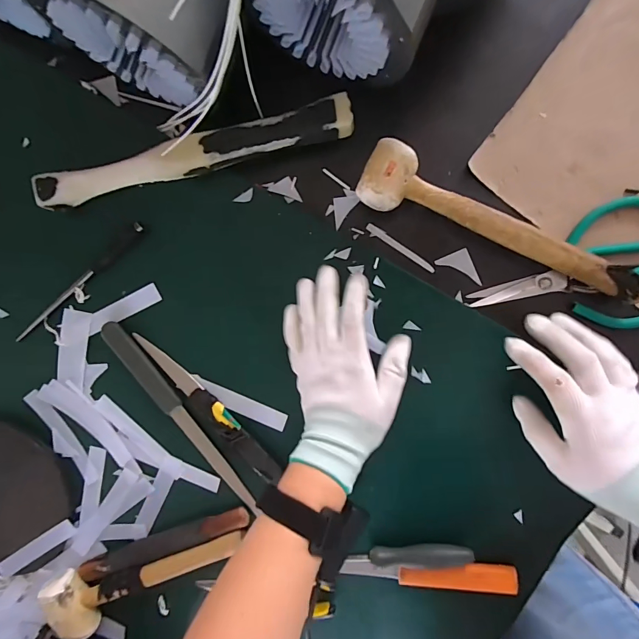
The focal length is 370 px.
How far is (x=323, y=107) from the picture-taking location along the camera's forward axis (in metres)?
0.345

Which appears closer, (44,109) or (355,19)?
(355,19)

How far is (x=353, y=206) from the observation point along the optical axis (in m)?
0.378

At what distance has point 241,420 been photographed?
1.346 ft

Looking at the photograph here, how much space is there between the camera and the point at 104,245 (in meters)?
0.397

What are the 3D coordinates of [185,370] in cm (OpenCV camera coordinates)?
(-14.9, 5.6, 41.4)

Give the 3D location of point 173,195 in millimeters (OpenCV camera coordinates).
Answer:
(-152, -130, 390)

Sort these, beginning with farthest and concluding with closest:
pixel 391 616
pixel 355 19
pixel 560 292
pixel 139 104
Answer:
pixel 391 616, pixel 139 104, pixel 560 292, pixel 355 19

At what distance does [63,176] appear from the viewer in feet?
1.237

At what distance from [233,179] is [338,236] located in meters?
0.125

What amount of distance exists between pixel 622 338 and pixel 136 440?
1.707 feet

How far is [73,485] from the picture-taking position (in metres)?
0.448

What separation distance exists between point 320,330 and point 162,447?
239 mm

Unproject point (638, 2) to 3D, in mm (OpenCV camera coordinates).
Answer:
(281, -279, 329)

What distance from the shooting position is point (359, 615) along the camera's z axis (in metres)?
0.432

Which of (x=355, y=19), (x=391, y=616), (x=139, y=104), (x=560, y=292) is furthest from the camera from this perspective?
(x=391, y=616)

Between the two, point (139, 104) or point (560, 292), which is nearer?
point (560, 292)

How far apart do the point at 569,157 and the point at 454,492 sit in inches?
13.89

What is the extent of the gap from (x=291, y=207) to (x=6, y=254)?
35.0 cm

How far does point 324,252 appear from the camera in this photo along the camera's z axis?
381 mm

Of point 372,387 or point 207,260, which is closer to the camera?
point 372,387

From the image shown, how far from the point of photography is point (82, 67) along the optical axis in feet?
1.291

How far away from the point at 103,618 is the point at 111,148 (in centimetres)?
55.6
